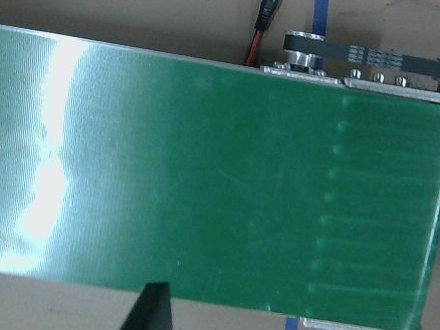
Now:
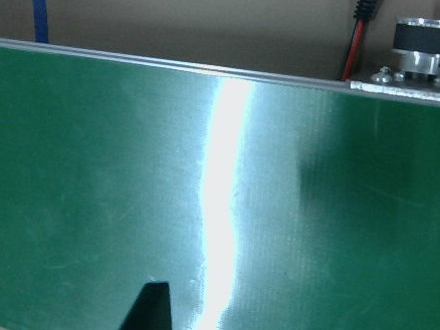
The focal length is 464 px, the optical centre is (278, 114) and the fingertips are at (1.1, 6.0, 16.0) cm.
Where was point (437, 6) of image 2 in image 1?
[306, 25]
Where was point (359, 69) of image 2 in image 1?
[255, 61]
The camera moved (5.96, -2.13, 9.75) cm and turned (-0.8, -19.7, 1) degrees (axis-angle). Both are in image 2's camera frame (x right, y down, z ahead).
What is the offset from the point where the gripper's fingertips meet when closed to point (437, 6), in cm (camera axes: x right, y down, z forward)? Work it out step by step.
In image 1: (306, 25)
Lens distortion: small
Without the rotation = (306, 25) rotated by (0.8, 19.7, -1) degrees = (475, 8)
Disparity in x = 475 - 437 = 38 px
Pixels from centre = 475 - 278 = 197 px
Depth = (focal length * move right - pixels from centre * move ahead) / disparity = (464 * 5.96 - 197 * 9.75) / 38 = (2765.44 - 1920.75) / 38 = 844.69 / 38 = 22.2 cm
Right of the camera = (x - centre x) * depth / focal length = (437 - 278) * 22.2 / 464 = 7.6 cm
Down from the camera = (y - centre y) * depth / focal length = (6 - 114) * 22.2 / 464 = -5.2 cm
From the fingertips = (right, down, depth) - fingertips = (7.6, -5.2, 22.2) - (1.1, 6.0, 16.0) = (6.5, -11.2, 6.2) cm
Would closing now pinch that exact spot? no
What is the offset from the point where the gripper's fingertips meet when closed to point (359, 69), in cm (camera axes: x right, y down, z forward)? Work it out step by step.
In image 1: (255, 61)
Lens distortion: small
Without the rotation = (255, 61) rotated by (0.8, 19.7, -1) degrees = (418, 51)
Disparity in x = 418 - 359 = 59 px
Pixels from centre = 418 - 278 = 140 px
Depth = (focal length * move right - pixels from centre * move ahead) / disparity = (464 * 5.96 - 140 * 9.75) / 59 = (2765.44 - 1365) / 59 = 1400.44 / 59 = 23.7 cm
Right of the camera = (x - centre x) * depth / focal length = (359 - 278) * 23.7 / 464 = 4.1 cm
Down from the camera = (y - centre y) * depth / focal length = (69 - 114) * 23.7 / 464 = -2.3 cm
From the fingertips = (right, down, depth) - fingertips = (4.1, -2.3, 23.7) - (1.1, 6.0, 16.0) = (3.0, -8.3, 7.7) cm
Would closing now pinch that exact spot? no
